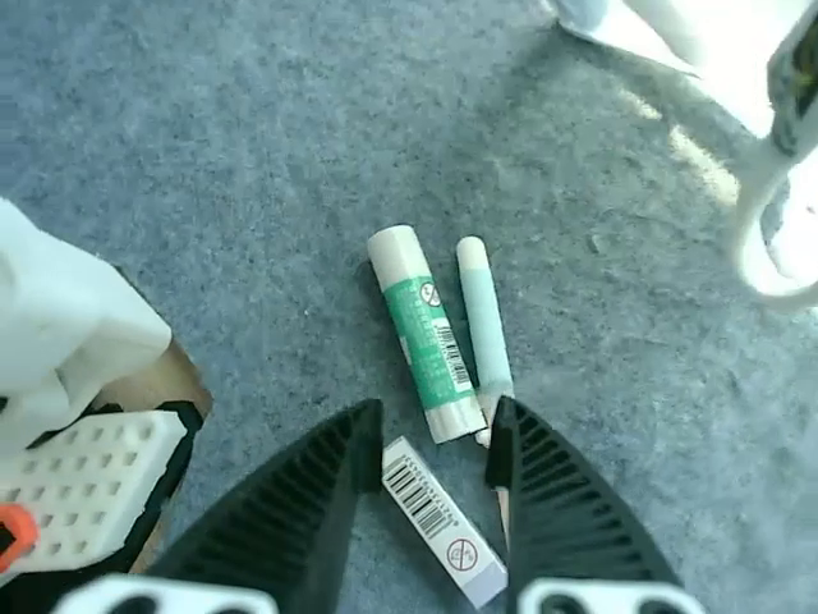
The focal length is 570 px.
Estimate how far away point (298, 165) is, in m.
0.239
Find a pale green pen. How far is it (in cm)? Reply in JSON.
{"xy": [479, 321], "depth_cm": 21.4}
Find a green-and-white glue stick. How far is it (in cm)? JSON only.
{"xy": [421, 326], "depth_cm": 20.5}
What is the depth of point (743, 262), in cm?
22.4
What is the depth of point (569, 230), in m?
0.230
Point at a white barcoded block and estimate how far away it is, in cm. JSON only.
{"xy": [435, 518], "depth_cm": 19.2}
